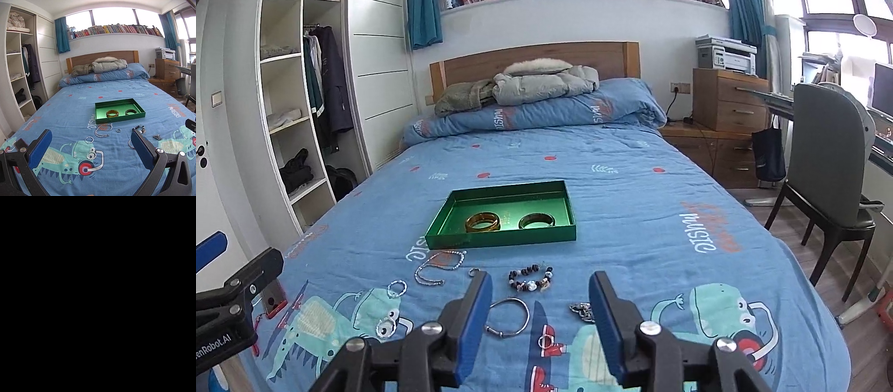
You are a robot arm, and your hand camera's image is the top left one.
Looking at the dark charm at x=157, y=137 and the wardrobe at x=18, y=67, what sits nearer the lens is the dark charm.
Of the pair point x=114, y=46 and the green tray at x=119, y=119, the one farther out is point x=114, y=46.
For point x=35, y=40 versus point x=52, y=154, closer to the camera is point x=52, y=154.
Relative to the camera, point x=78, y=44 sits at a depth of 1794 millimetres.
